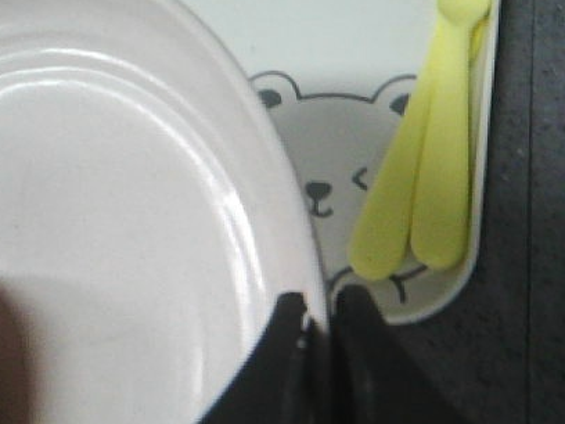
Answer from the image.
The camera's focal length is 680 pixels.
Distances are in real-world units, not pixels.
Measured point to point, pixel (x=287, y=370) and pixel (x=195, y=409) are 6.3 centimetres apart.
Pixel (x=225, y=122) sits 14.4 centimetres from the camera.
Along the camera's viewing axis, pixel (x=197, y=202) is 15.2 centimetres out.
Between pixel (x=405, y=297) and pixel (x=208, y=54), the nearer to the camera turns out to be pixel (x=208, y=54).
